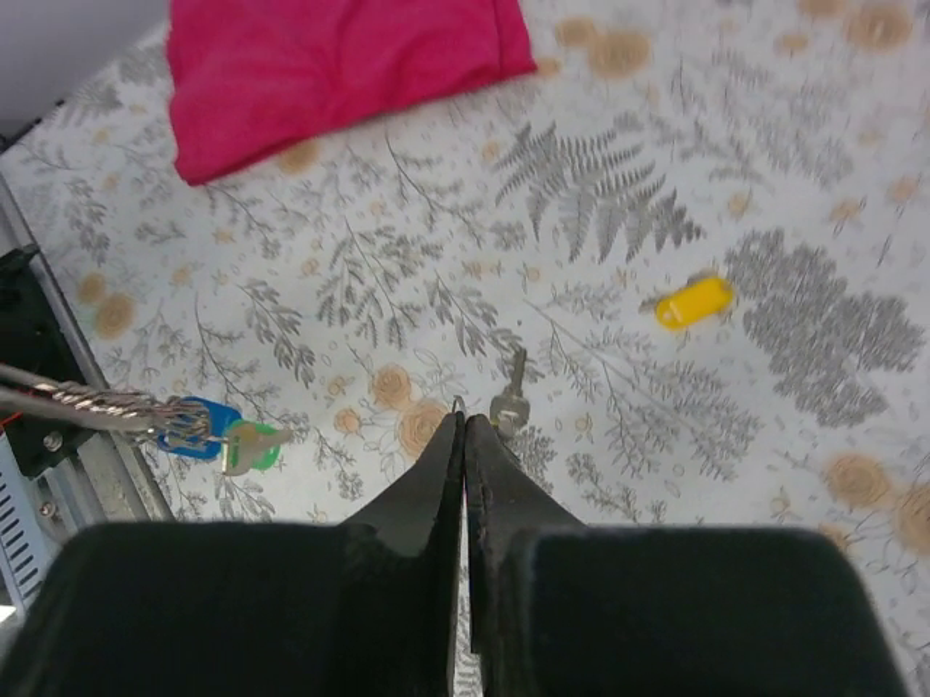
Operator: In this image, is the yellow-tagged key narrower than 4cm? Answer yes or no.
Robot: Yes
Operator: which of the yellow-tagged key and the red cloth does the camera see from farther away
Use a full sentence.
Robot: Looking at the yellow-tagged key and the red cloth, the one further back is the red cloth.
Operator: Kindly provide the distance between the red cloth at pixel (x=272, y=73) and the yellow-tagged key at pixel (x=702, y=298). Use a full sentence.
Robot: The distance separating the red cloth at pixel (x=272, y=73) and the yellow-tagged key at pixel (x=702, y=298) is roughly 37.7cm.
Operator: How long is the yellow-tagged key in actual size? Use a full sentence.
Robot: Measured end to end, the yellow-tagged key is approximately 4.9cm.
